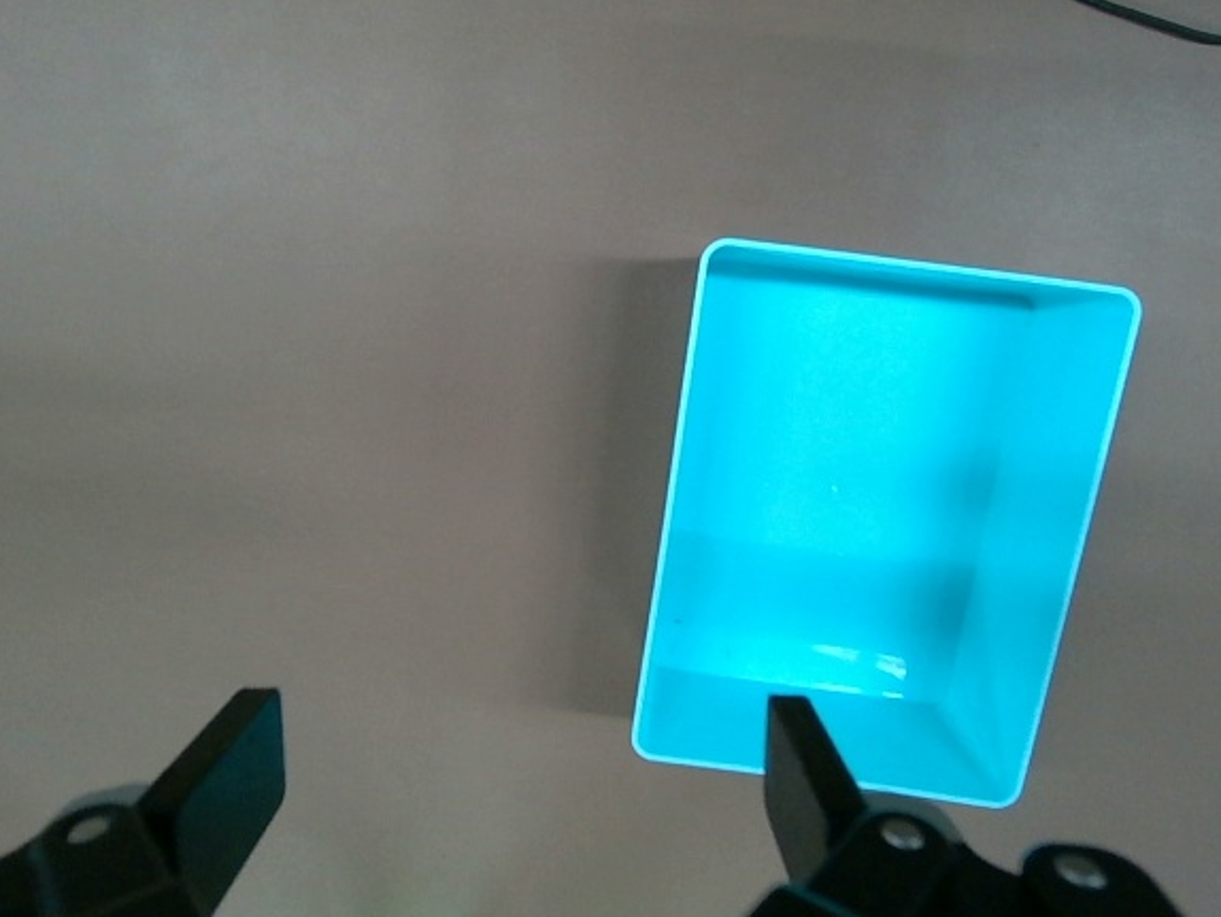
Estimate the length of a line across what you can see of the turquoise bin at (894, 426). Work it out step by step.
Real size ≈ 24.1 cm
Edges: (669, 492), (1082, 551)
Size in the image = √((1082 - 669)² + (551 - 492)²) = 417 px
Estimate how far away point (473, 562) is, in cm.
57.2
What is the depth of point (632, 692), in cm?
57.9
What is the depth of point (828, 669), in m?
0.57
